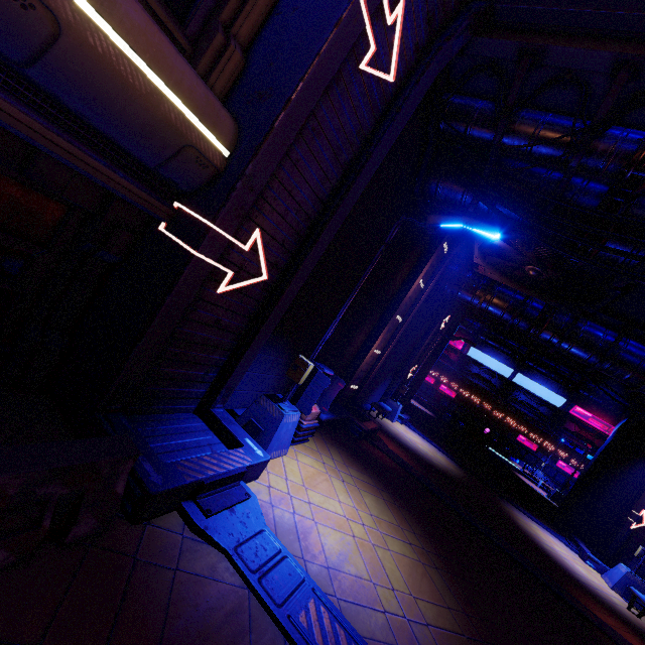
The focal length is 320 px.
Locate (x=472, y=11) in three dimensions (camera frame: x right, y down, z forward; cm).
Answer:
(267, -555, 575)

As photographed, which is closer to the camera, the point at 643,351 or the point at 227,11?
the point at 227,11

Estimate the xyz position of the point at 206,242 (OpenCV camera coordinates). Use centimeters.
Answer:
(-151, -104, 419)

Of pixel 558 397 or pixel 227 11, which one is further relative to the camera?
pixel 558 397

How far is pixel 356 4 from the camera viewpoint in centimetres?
407

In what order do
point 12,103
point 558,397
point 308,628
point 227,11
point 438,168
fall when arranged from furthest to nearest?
point 558,397 → point 438,168 → point 227,11 → point 308,628 → point 12,103

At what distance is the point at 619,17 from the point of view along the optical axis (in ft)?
16.0

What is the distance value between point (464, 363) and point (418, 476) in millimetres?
28106

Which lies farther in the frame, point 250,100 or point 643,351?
point 643,351

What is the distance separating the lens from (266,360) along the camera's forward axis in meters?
7.57

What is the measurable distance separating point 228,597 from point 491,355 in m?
35.7

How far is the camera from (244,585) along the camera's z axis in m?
3.76

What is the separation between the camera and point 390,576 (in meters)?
5.49

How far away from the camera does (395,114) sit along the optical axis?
5914 millimetres

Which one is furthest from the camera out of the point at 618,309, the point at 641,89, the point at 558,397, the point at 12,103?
the point at 558,397

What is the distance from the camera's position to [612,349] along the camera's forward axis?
41.4ft

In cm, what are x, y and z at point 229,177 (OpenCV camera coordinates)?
(-121, -188, 420)

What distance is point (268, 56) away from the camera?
4414mm

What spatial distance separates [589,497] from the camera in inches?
912

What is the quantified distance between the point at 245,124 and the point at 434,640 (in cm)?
781

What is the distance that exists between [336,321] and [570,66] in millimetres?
6146

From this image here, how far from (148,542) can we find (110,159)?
4311mm

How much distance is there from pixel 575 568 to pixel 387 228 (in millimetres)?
15505
